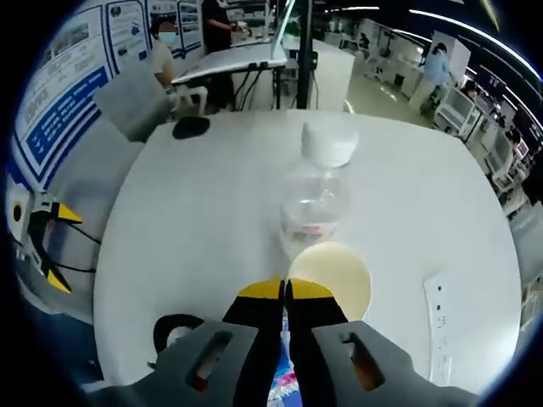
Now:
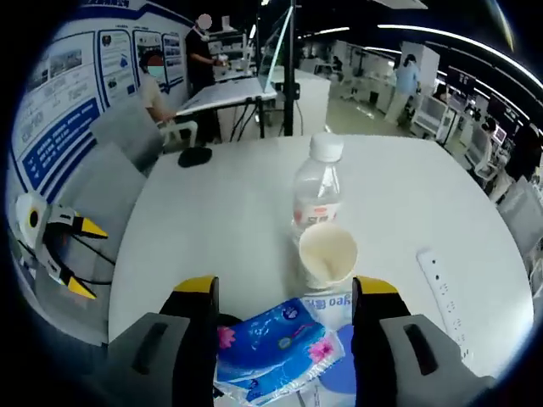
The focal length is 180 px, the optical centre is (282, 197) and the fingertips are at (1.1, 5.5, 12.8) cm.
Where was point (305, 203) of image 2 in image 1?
[291, 218]
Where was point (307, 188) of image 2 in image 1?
[297, 200]
